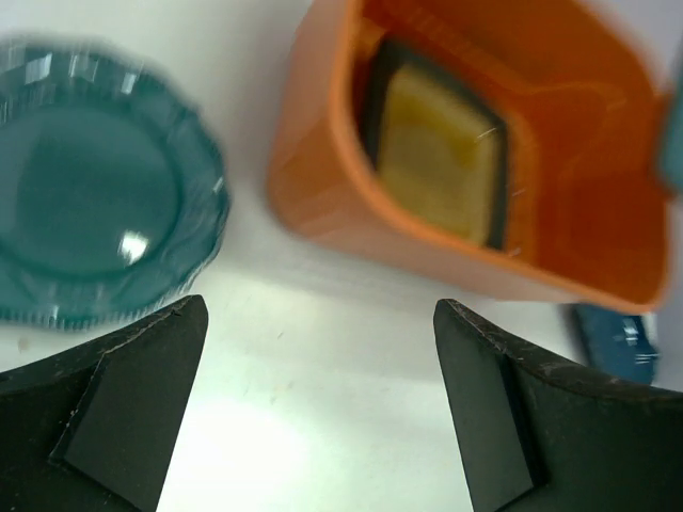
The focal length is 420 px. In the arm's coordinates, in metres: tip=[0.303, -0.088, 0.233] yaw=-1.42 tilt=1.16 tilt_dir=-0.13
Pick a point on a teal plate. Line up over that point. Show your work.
Teal plate: pixel (114, 202)
Where the gripper would land: (184, 325)
Gap right in the image ≈ -0.058 m
Gap up in the image ≈ 0.089 m
Image right, in the arm's axes = (cos(yaw), sin(yaw)) = (cos(-1.42), sin(-1.42)) = (0.150, -0.989)
Image up, in the arm's axes = (-sin(yaw), cos(yaw)) = (0.989, 0.150)
Move = gap right × image right + gap up × image up = -0.058 × (0.150, -0.989) + 0.089 × (0.989, 0.150) = (0.079, 0.071) m
New position = tip + move = (0.303, -0.088) + (0.079, 0.071) = (0.382, -0.017) m
Distance to move = √(0.079² + 0.071²) = 0.106 m
Lined up before the move (within 0.02 m)? 0.106 ≥ 0.02, so no
